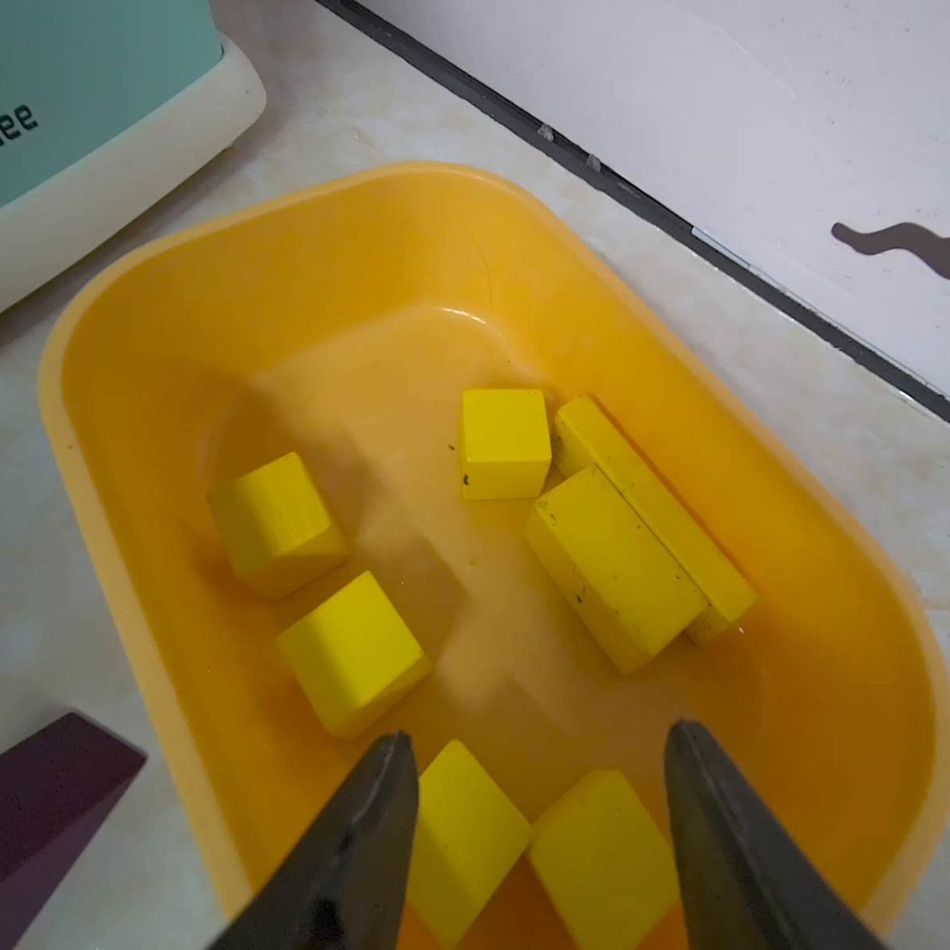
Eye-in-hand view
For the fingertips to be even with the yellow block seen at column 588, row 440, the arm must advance 11 centimeters.
